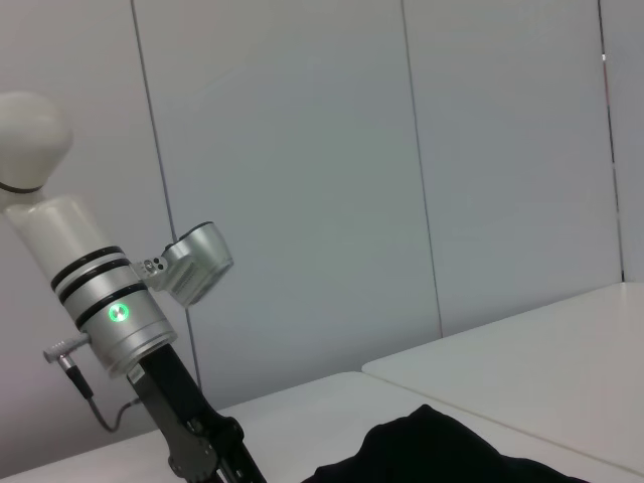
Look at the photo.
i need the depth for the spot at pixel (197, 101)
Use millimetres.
~801 millimetres.

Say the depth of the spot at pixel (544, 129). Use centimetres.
~104.3 centimetres.

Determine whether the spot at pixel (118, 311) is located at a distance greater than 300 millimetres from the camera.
Yes.

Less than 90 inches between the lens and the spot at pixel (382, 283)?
Yes.

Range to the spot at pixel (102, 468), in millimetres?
~640 millimetres.

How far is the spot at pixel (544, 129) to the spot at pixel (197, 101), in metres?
~0.590 metres.

